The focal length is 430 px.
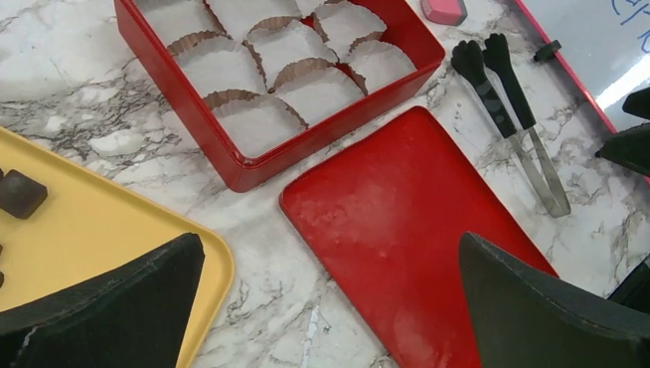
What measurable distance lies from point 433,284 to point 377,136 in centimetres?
15.8

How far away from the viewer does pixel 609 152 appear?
0.763ft

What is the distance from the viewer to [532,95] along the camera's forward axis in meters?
0.55

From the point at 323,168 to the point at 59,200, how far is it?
0.703 ft

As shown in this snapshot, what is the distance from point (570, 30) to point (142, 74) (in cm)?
52.1

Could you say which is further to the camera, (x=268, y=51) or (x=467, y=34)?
(x=467, y=34)

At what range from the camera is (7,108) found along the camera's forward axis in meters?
0.35

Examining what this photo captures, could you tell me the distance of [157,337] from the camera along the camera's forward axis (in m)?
0.12

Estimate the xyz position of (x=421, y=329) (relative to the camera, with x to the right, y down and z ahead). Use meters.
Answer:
(0.087, 0.131, 0.380)

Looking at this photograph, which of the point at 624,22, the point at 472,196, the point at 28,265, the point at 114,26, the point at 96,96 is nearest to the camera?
the point at 28,265

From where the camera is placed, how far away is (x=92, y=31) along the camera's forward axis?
1.293 ft

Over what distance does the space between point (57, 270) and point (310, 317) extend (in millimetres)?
190

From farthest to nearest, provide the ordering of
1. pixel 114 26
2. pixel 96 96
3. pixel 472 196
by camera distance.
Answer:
1. pixel 472 196
2. pixel 114 26
3. pixel 96 96

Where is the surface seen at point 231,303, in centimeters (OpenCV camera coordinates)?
(-7.4, 9.5, 34.3)

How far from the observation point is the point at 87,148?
1.165 ft

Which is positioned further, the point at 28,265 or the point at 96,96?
the point at 96,96

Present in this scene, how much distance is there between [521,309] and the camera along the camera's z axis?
94 millimetres

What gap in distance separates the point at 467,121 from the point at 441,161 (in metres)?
0.07

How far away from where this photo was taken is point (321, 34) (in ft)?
1.47

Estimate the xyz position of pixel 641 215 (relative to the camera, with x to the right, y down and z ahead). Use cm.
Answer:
(40.9, 4.0, 52.8)

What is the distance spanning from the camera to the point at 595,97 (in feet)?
1.77

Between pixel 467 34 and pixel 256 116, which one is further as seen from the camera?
pixel 467 34

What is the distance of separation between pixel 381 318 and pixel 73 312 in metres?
0.32
